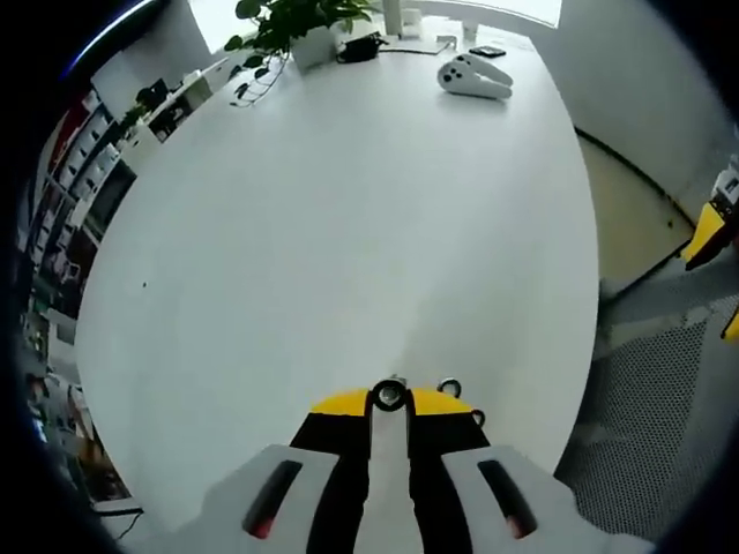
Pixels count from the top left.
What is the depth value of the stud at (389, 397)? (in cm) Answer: About 12.8 centimeters
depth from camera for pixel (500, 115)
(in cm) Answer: About 29.5 centimeters
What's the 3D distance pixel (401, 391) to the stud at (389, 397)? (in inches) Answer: About 0.4 inches
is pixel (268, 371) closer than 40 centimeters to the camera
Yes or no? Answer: Yes
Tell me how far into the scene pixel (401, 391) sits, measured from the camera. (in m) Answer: About 0.123 meters
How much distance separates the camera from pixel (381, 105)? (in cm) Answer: About 32.5 centimeters
